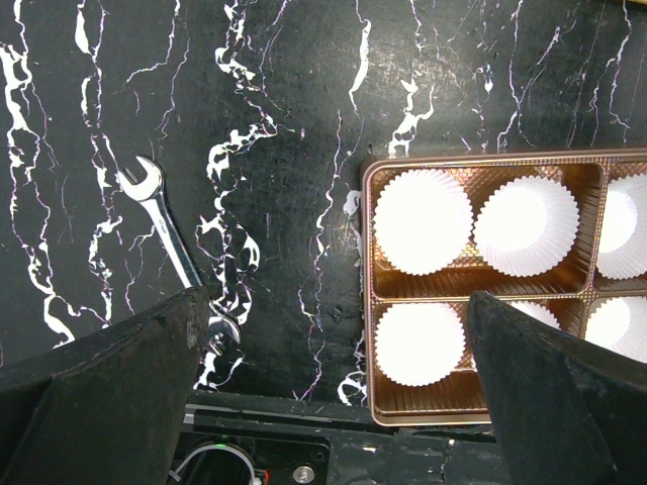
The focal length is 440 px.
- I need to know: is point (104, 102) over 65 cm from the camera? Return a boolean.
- false
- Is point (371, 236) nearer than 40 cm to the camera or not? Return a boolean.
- true
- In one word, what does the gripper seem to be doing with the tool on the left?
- Grasping
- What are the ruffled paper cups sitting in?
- A shiny brown divided tray
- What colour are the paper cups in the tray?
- The paper cups are white.
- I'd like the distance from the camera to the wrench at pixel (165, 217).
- approx. 34.7 cm
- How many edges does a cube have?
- Twelve edges
